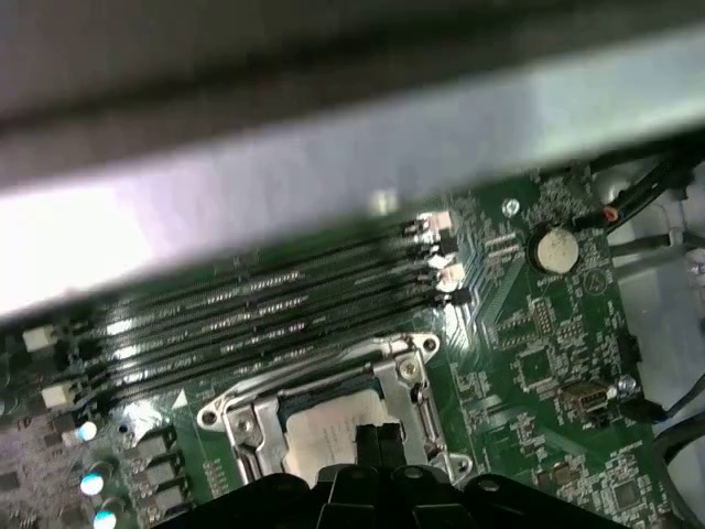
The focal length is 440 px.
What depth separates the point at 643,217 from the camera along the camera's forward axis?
0.737 feet

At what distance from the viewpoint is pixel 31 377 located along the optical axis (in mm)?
163

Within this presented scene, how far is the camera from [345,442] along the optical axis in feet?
0.578

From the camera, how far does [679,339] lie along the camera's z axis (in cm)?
22.6

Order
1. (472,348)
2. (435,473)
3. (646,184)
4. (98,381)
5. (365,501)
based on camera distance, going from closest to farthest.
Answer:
(365,501), (435,473), (98,381), (472,348), (646,184)

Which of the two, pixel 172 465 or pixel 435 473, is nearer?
pixel 435 473

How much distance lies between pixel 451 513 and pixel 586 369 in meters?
0.146

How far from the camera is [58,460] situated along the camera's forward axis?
16.5 cm

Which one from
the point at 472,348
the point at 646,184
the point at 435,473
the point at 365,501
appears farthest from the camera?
the point at 646,184

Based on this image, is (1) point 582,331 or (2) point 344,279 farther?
(1) point 582,331

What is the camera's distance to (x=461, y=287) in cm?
17.6

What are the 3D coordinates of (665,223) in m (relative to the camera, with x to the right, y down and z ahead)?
(0.165, -0.025, 0.226)

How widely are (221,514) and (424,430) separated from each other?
11.3 centimetres

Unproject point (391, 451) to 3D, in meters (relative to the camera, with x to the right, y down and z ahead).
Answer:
(0.012, 0.055, 0.132)

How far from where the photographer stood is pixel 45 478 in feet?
0.540

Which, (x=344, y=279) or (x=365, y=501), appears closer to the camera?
(x=365, y=501)

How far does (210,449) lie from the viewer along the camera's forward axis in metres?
0.175

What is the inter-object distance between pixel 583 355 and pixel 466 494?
131 millimetres

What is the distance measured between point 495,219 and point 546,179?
31 mm

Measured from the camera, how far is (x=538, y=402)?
199 millimetres

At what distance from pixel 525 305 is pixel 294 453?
0.119 metres

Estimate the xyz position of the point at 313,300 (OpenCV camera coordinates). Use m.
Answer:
(-0.015, 0.012, 0.178)
